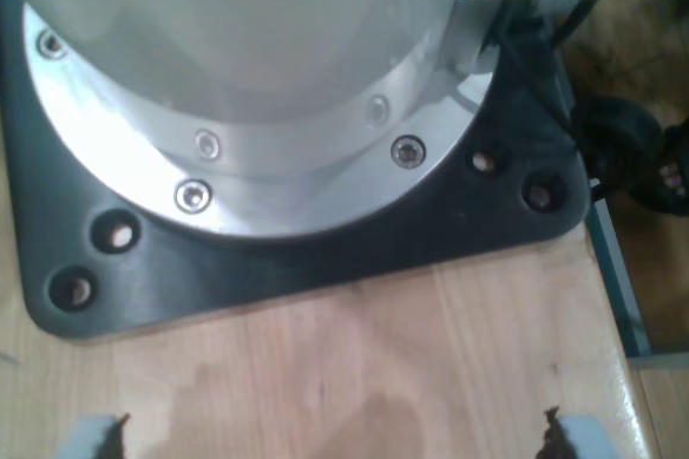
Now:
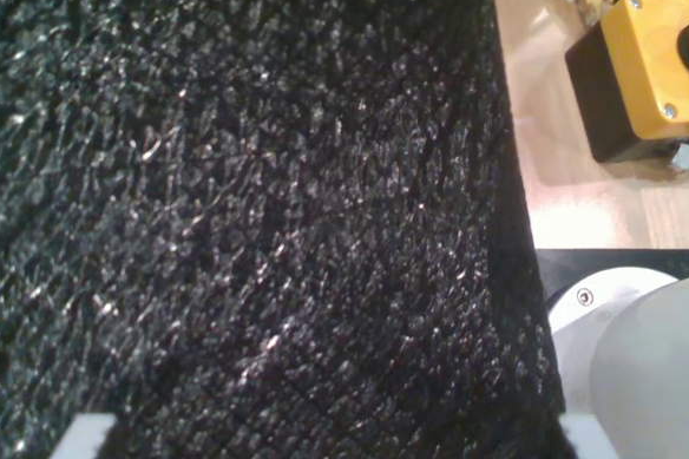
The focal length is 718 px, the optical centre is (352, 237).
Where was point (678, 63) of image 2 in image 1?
out of view
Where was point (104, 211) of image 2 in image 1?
out of view
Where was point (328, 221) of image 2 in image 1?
out of view
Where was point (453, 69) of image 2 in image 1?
out of view
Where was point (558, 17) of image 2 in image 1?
out of view
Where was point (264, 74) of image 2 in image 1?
out of view
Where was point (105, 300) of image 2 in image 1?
out of view
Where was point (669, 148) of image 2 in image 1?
out of view
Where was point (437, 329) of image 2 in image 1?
out of view
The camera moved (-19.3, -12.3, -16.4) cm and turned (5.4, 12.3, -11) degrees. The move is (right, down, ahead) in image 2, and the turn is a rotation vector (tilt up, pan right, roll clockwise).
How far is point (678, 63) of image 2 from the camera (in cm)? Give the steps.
In image 1: out of view, so can't triangulate
Estimated depth: about 34.6 cm
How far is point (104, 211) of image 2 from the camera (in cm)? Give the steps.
In image 1: out of view, so can't triangulate
Estimated depth: about 22.0 cm
